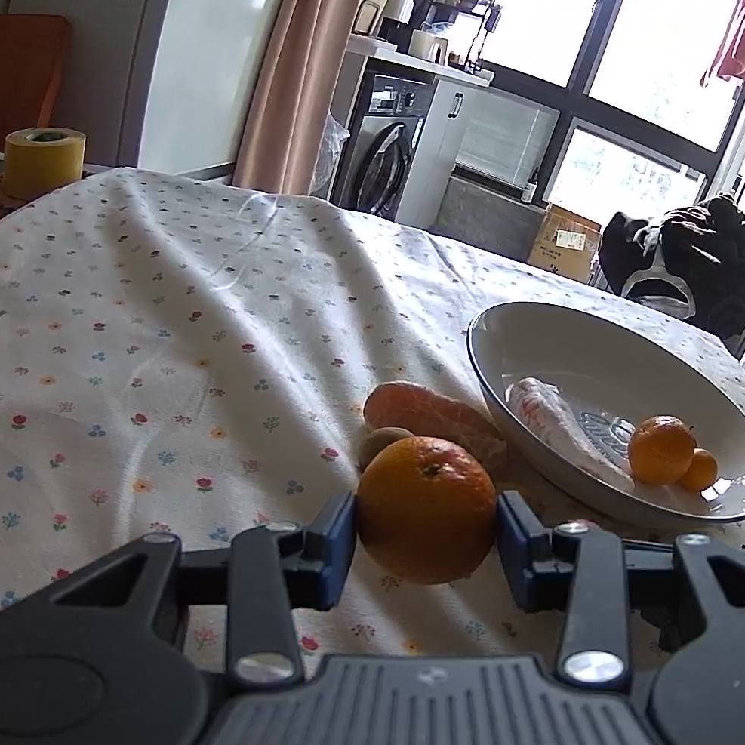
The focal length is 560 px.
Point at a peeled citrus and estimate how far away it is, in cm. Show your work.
Location: (435, 414)
Endpoints: (368, 397), (505, 447)
Apparent size = √((505 − 368)² + (447 − 397)²) = 146 px
True size ≈ 7.1 cm
Depth = focal length × true size / apparent size = 560 × 7.1 / 146 = 27.2 cm
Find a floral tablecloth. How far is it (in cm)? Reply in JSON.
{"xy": [95, 334], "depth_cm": 26.0}
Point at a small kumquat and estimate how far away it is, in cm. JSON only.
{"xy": [697, 469], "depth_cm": 29.4}
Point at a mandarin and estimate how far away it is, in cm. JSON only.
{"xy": [660, 448], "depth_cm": 28.4}
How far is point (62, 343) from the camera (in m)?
0.243
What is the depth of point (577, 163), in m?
2.703
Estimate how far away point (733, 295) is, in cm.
114.4
